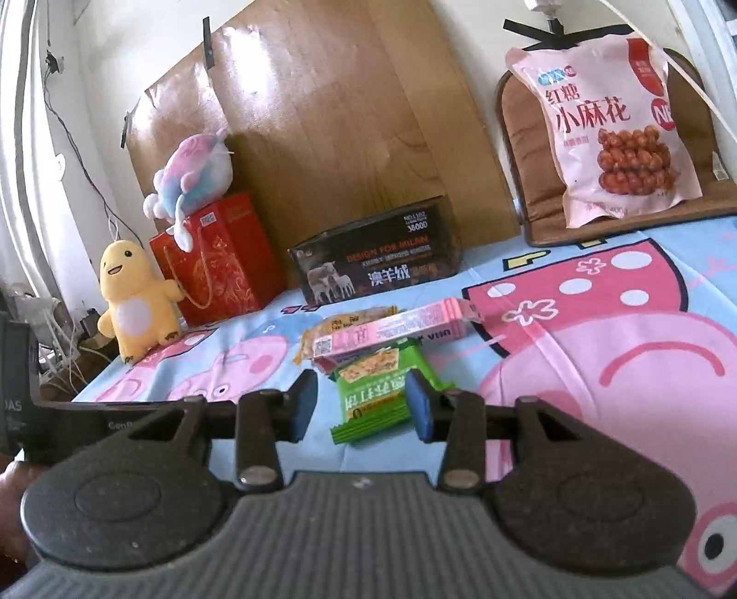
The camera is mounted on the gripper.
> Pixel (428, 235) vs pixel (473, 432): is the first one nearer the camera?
No
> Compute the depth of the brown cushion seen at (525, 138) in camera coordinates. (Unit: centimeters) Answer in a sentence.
Its depth is about 36.0 cm.
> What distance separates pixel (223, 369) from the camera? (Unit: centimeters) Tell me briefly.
About 35.2 cm.
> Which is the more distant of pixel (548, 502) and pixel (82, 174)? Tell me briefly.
Farther: pixel (82, 174)
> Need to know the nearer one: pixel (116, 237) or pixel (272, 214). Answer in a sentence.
Pixel (272, 214) is the nearer one.
